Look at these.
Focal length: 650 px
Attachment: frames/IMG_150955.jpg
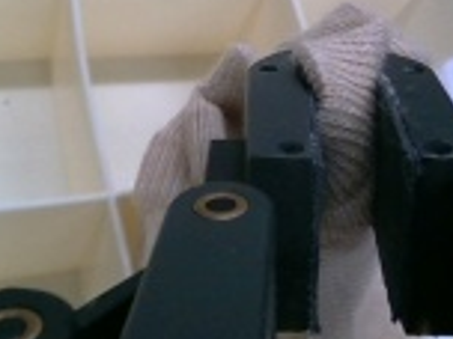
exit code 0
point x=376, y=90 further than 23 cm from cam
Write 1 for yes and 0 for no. 0
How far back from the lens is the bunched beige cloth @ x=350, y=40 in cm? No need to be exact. about 10 cm
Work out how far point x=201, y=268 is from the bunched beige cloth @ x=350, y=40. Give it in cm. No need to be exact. about 6 cm
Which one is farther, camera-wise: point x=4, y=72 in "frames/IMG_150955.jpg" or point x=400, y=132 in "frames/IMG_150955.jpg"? point x=4, y=72 in "frames/IMG_150955.jpg"
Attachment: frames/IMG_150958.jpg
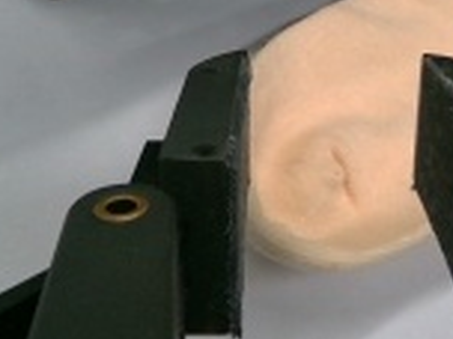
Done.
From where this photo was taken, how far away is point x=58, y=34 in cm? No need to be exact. about 16 cm
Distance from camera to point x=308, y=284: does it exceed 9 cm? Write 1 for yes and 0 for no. 1
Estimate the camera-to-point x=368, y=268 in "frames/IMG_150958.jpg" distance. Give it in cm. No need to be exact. about 15 cm
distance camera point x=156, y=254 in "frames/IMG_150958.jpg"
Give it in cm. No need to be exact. about 7 cm
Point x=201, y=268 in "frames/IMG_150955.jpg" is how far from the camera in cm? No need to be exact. about 6 cm
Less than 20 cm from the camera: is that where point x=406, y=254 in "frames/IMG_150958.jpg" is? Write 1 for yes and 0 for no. 1
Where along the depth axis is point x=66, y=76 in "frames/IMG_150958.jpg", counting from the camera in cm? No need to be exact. about 16 cm
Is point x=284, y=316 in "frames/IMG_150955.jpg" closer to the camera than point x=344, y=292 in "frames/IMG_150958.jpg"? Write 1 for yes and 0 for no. 1
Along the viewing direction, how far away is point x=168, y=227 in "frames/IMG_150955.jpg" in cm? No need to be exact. about 7 cm
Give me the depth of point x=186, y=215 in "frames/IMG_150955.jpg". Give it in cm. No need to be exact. about 7 cm
